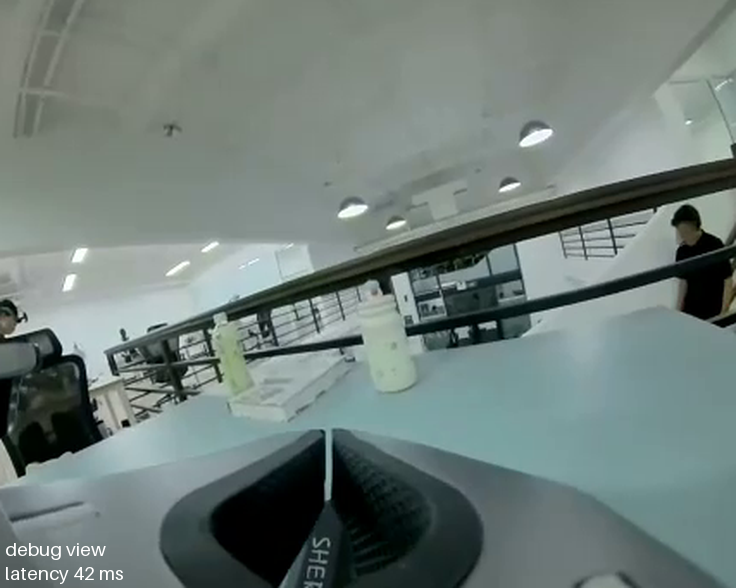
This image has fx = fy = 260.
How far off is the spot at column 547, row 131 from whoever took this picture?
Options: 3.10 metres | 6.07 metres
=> 3.10 metres
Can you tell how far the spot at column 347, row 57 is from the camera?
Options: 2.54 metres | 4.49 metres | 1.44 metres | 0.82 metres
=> 2.54 metres
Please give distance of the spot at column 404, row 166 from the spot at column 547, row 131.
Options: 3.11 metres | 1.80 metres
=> 3.11 metres
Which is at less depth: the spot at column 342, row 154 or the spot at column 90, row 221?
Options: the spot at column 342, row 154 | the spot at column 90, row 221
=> the spot at column 90, row 221
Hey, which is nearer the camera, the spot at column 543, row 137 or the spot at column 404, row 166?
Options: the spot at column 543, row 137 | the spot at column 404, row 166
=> the spot at column 543, row 137
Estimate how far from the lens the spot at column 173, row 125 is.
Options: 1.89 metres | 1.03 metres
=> 1.89 metres
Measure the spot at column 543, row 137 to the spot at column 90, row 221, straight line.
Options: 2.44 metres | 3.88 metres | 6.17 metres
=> 6.17 metres
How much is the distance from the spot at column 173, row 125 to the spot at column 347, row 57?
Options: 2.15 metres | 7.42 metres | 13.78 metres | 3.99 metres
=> 2.15 metres
